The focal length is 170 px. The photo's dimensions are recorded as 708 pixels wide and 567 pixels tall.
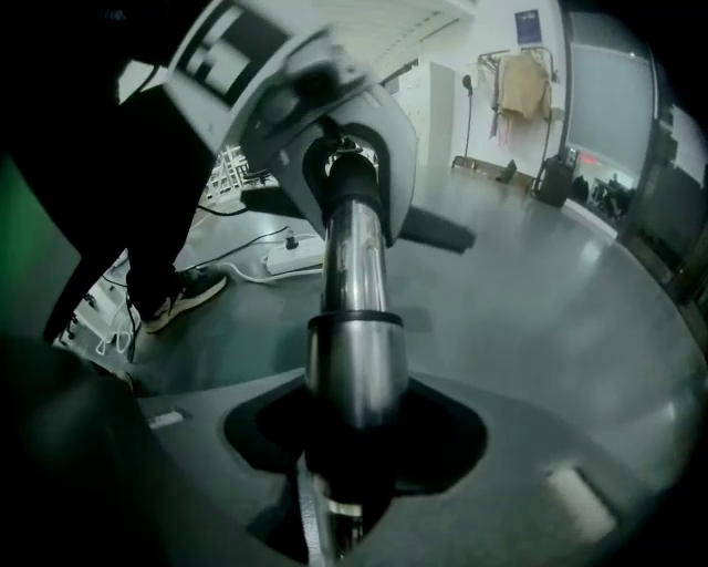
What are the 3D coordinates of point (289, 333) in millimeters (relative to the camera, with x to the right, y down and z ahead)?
(-118, 91, 280)

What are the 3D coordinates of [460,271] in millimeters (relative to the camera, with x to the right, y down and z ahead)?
(240, -25, 345)

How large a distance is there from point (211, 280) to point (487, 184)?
1.787 meters

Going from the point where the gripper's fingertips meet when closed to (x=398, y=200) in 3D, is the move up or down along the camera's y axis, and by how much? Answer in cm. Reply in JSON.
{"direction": "up", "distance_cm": 10.9}

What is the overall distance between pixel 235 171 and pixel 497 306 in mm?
5293

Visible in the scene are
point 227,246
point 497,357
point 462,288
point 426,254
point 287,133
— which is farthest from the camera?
point 227,246

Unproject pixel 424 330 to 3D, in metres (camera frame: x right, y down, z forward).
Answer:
(0.114, 0.079, 0.260)

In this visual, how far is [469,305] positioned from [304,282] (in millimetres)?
346

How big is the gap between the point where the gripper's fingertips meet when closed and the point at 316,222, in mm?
103

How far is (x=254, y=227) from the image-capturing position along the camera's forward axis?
0.645 meters

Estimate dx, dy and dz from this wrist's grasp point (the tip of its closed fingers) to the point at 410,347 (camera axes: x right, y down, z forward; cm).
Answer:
(9.3, 4.7, 13.6)

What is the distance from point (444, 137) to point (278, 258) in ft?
9.611

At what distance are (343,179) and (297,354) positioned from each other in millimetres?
254

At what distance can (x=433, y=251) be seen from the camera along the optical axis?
404mm

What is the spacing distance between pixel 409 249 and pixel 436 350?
0.268 m

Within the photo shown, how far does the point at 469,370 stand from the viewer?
0.201 meters

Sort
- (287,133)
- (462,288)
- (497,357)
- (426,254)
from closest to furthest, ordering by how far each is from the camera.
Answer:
1. (287,133)
2. (497,357)
3. (462,288)
4. (426,254)

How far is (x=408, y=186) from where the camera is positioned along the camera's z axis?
9.9 cm

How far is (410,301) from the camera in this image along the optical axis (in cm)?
30.5

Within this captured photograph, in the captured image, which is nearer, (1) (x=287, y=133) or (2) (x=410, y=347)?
(1) (x=287, y=133)

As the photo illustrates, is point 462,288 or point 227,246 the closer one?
point 462,288

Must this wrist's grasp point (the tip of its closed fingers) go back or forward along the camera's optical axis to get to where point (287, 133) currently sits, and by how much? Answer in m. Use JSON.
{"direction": "back", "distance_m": 0.021}

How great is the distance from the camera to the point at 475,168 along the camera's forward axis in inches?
67.91

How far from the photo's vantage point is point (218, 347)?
10.46 inches

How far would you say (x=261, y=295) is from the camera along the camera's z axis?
35.5 centimetres

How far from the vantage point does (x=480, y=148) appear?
150.4 cm

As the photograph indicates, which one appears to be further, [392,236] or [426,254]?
[426,254]
